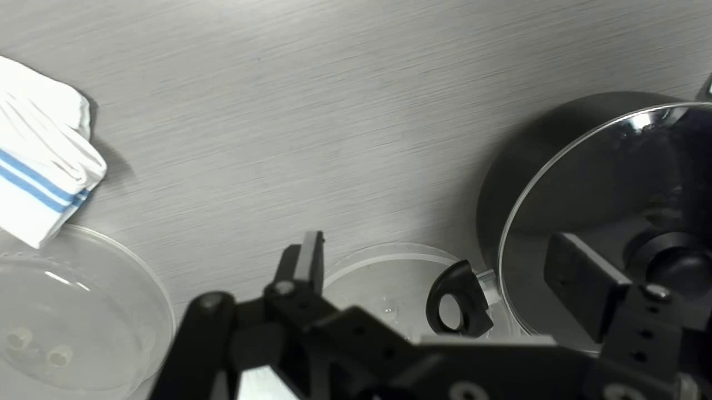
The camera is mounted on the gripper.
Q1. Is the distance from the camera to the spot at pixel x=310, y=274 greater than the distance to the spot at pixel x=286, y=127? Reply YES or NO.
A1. NO

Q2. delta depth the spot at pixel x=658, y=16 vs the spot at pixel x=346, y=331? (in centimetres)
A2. 28.3 centimeters

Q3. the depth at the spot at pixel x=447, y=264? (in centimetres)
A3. 42.9 centimeters

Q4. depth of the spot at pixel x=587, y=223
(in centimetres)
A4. 34.2 centimeters

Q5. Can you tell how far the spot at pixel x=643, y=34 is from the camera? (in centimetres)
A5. 38.0 centimeters

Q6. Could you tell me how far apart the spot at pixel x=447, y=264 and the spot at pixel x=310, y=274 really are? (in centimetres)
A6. 32.5 centimeters

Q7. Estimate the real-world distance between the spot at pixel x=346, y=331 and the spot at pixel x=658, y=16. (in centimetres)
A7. 44.4 centimeters

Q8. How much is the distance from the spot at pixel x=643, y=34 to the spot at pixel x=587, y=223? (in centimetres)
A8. 19.3 centimeters

